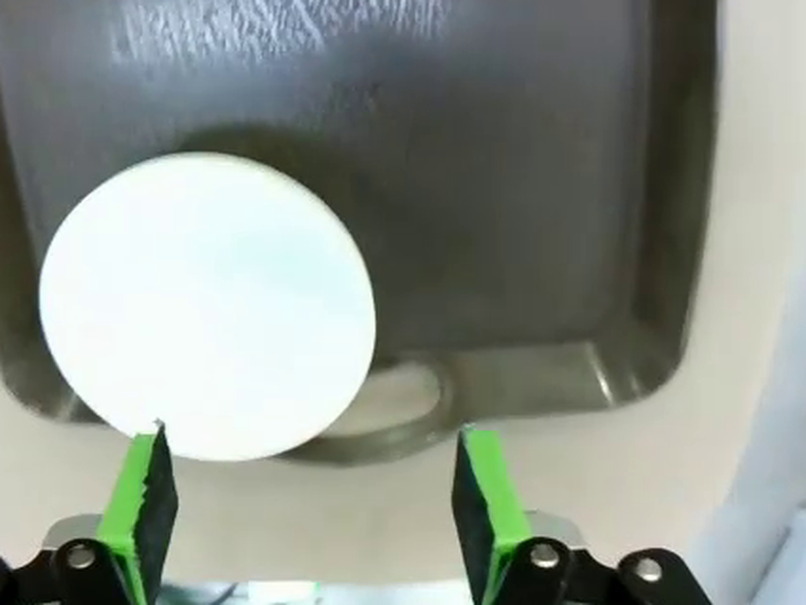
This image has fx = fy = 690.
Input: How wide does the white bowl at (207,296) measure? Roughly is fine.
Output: 4 inches
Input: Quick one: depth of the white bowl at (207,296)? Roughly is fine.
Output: 9 inches
